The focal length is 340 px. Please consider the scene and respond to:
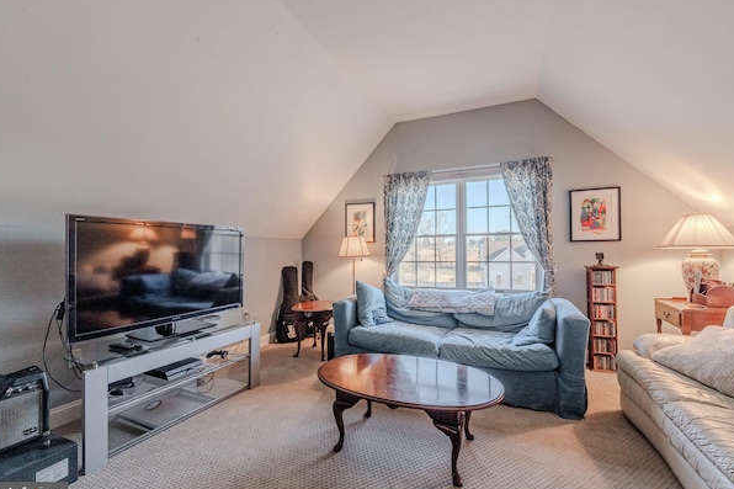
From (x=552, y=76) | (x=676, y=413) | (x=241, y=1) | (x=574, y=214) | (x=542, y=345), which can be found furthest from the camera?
(x=574, y=214)

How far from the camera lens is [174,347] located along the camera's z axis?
94.2 inches

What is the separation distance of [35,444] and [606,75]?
13.5ft

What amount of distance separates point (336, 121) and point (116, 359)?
2.76 metres

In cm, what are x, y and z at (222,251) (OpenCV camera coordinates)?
(-127, 7, 299)

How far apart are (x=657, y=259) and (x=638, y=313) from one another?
0.58 meters

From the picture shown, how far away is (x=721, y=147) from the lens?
2165 mm

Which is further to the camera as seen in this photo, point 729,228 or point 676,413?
point 729,228

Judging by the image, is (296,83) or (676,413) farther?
(296,83)

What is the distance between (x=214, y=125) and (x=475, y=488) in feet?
9.45

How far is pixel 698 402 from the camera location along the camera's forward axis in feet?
5.46

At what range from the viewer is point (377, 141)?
4.44 m

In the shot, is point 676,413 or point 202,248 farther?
point 202,248

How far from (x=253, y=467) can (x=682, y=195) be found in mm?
4249

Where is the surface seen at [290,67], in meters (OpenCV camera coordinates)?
(-0.60, -1.38, 2.65)

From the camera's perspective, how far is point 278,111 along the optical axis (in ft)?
9.61

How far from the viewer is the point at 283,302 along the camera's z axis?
14.7 feet

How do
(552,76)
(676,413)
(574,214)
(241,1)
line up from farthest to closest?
(574,214), (552,76), (241,1), (676,413)

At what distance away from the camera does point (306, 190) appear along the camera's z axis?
4.14 m

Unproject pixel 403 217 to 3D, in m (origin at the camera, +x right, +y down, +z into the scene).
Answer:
(0.47, -0.34, 4.27)

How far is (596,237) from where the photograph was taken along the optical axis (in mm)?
3485

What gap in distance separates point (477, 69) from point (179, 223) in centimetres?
289

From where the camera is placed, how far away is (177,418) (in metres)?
2.40
